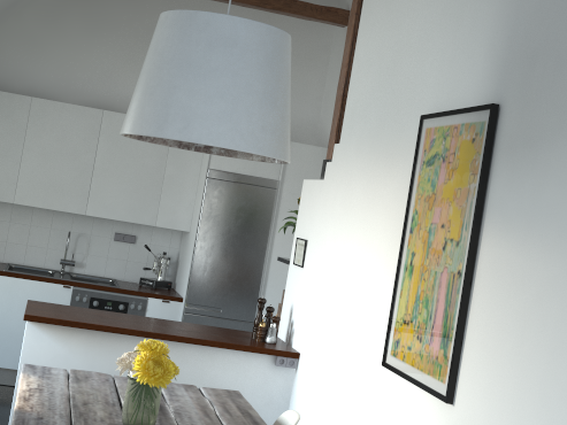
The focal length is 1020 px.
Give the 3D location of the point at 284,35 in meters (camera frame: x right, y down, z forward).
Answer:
(0.00, -0.70, 4.01)

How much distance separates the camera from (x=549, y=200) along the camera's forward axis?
349 centimetres

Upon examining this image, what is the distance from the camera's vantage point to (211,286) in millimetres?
8503

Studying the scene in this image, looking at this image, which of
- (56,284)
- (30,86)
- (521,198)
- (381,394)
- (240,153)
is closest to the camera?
(521,198)

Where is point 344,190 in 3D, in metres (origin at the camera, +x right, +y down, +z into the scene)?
(0.35, -0.13, 5.95)

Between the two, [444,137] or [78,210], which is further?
[78,210]

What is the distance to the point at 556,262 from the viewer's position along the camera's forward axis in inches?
133

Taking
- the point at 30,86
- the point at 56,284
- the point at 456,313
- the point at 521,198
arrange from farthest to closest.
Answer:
the point at 30,86, the point at 56,284, the point at 456,313, the point at 521,198

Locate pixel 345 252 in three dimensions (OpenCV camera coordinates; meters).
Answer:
(0.35, 0.22, 5.72)

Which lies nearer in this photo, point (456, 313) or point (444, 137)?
point (456, 313)

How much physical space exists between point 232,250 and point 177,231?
868 millimetres

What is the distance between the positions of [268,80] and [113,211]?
493 centimetres

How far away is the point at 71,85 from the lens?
8948mm

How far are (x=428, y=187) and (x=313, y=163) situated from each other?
4179 mm

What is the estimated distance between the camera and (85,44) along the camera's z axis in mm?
8966

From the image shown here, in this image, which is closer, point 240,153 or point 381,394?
point 240,153

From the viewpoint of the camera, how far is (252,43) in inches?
152

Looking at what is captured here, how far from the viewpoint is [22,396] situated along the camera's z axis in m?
4.38

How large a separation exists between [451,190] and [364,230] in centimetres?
123

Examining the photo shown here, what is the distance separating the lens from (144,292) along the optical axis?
27.6 ft

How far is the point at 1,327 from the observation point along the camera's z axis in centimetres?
817

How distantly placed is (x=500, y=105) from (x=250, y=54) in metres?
1.00

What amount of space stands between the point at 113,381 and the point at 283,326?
1954 mm
